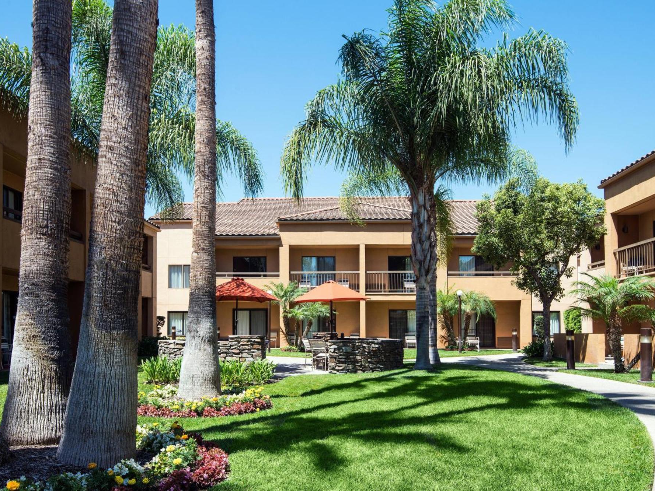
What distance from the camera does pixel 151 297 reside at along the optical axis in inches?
1157

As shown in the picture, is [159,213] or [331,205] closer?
[159,213]

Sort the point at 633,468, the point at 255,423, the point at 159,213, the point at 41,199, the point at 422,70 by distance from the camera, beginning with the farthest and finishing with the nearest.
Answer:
the point at 159,213 → the point at 422,70 → the point at 255,423 → the point at 41,199 → the point at 633,468

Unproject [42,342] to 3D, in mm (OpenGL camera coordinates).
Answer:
(-3339, -1141, -7331)

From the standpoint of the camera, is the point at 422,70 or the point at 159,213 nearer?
the point at 422,70

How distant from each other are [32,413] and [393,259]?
29185 millimetres

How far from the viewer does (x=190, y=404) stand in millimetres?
10484

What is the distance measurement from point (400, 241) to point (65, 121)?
86.8 ft

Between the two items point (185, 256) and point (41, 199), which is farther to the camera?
point (185, 256)

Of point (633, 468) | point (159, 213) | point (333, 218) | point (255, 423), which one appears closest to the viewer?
point (633, 468)

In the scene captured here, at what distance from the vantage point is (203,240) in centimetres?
1157

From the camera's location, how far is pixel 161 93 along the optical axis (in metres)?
18.4

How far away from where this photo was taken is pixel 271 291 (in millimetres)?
33169

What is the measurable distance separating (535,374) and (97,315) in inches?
485

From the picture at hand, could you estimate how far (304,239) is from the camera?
111ft

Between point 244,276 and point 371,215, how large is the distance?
7.98 metres

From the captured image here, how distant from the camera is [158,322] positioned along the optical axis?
33.8 metres

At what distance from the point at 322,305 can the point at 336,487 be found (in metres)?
25.5

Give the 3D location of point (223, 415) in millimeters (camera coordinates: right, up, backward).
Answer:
(-1740, -2837, -10370)

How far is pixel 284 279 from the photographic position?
110 feet

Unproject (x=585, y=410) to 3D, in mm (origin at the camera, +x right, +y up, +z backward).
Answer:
(3972, -2537, -9437)

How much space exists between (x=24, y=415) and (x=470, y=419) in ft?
19.4

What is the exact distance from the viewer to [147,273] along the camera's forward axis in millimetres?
28677
